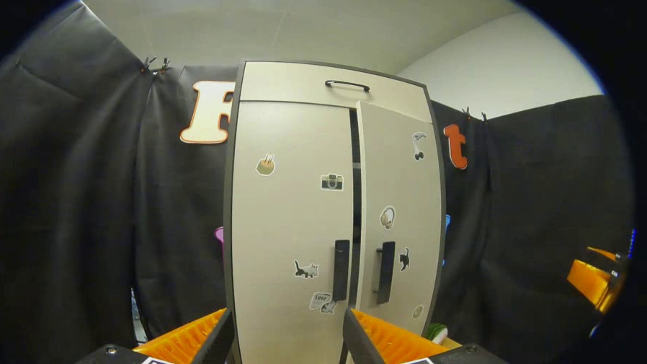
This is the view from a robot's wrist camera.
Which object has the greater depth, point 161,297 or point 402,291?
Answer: Of point 161,297 and point 402,291, the more remote from the camera is point 161,297.
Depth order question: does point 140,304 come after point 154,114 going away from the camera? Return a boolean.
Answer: False
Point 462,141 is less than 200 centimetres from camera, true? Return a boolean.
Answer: True
